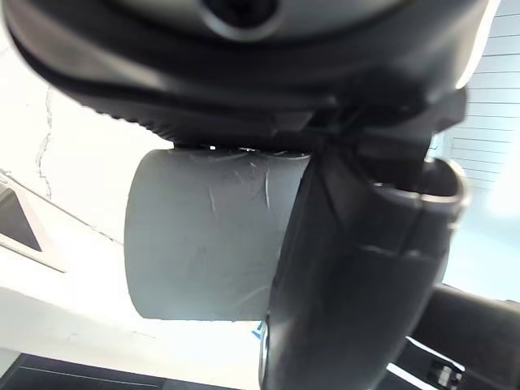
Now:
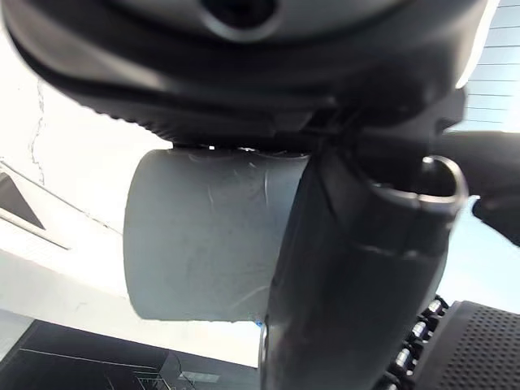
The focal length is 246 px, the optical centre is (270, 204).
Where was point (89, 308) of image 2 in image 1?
[81, 339]
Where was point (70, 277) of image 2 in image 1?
[59, 307]
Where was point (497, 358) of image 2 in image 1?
out of view
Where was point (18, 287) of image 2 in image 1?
[3, 319]
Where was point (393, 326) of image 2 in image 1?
on the gripper
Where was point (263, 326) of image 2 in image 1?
on the gripper
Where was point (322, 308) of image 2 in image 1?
on the gripper
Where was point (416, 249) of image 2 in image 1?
on the gripper
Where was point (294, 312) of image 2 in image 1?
on the gripper
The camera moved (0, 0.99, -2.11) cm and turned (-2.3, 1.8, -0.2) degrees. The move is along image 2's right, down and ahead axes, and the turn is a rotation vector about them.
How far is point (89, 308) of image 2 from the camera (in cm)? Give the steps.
In image 1: (81, 339)
Lens distortion: small
Without the rotation = (81, 339) rotated by (2.3, -1.8, 0.2) degrees = (72, 329)
Disparity in y = 329 - 308 = 21 px
Pixels from centre = 329 - 204 = 125 px
Depth = (focal length × move down - pixels from centre × move ahead) / disparity = (246 × 0.99 - 125 × (-2.11)) / 21 = (243.54 - (-263.75)) / 21 = 507.29 / 21 = 24.2 cm
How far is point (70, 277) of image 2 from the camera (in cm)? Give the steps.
In image 1: (59, 307)
Lens distortion: small
Without the rotation = (59, 307) rotated by (2.3, -1.8, 0.2) degrees = (48, 298)
Disparity in x = 48 - 70 = -22 px
Pixels from centre = 48 - 270 = -222 px
Depth = (focal length × move right - pixels from centre × move ahead) / disparity = (246 × 0 - (-222) × (-2.11)) / (-22) = (0 - 468.42) / (-22) = -468.42 / (-22) = 21.3 cm
